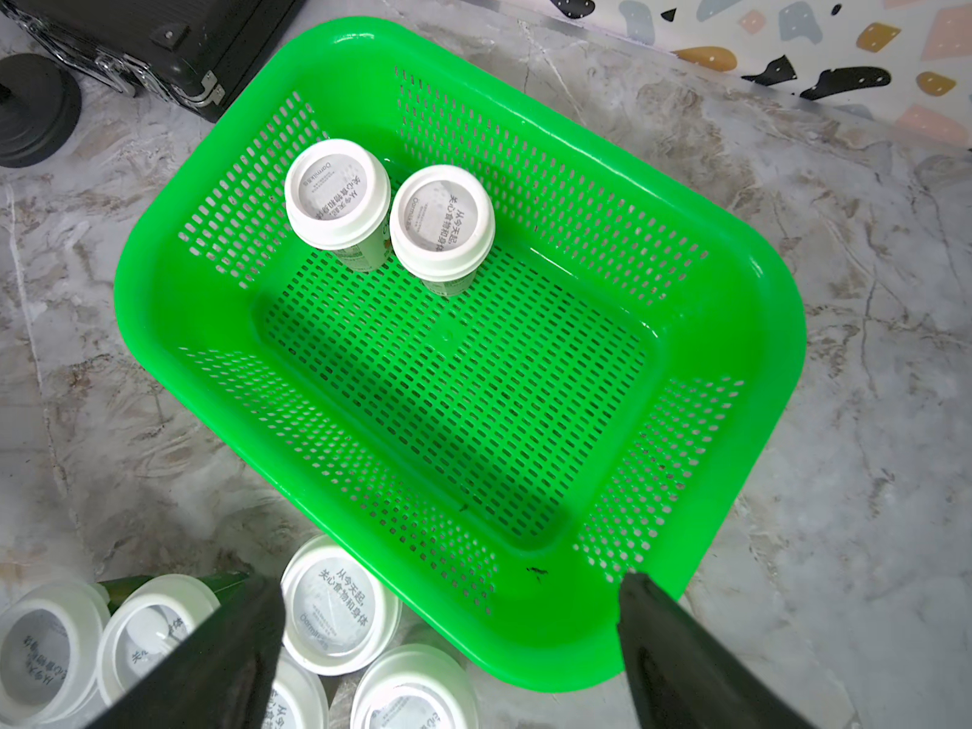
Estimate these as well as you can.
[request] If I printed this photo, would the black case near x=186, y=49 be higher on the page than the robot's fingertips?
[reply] Yes
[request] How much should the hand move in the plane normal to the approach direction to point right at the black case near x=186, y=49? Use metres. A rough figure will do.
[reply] Left 0.22 metres and up 0.15 metres
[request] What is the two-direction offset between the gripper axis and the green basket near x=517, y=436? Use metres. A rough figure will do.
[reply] Right 0.05 metres and down 0.10 metres
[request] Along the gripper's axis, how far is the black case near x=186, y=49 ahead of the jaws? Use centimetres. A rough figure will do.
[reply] Approximately 35 centimetres
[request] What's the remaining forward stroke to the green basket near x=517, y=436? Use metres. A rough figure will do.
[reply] Approximately 0.19 metres
